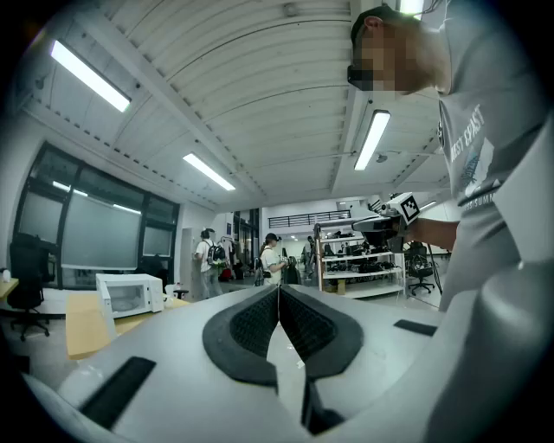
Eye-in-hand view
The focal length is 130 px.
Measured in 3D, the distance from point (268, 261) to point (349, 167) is 2.56 m.
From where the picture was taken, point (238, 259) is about 4.87 m away.
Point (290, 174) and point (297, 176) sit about 0.21 m from each other.
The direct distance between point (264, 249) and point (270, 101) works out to 2.11 m.
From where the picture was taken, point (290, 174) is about 2.85 m away.
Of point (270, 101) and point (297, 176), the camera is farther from point (297, 176).
